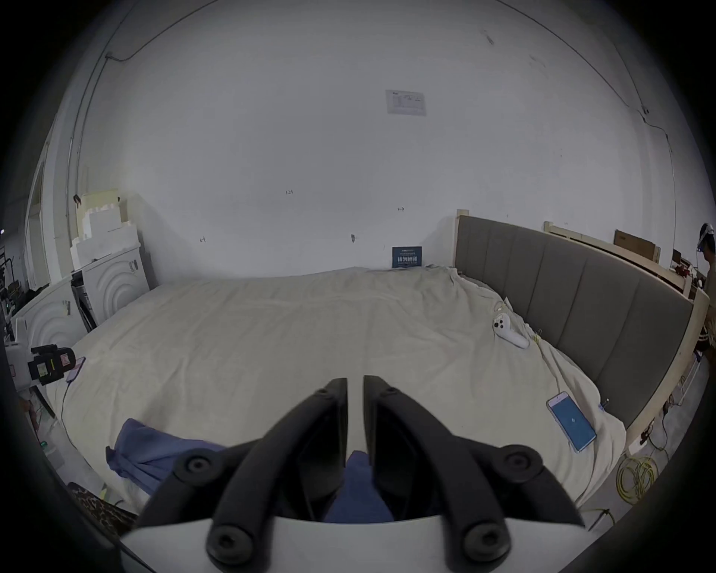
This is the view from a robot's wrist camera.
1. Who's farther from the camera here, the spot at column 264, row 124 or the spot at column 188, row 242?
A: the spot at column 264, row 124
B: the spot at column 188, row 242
B
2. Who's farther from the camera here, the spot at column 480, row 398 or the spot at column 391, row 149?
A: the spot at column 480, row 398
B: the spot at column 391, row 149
B
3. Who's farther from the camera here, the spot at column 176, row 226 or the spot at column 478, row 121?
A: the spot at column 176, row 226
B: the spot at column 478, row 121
A
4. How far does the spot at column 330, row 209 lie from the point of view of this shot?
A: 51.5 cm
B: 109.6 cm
B
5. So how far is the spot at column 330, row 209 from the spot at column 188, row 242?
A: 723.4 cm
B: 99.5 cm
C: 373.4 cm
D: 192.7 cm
B
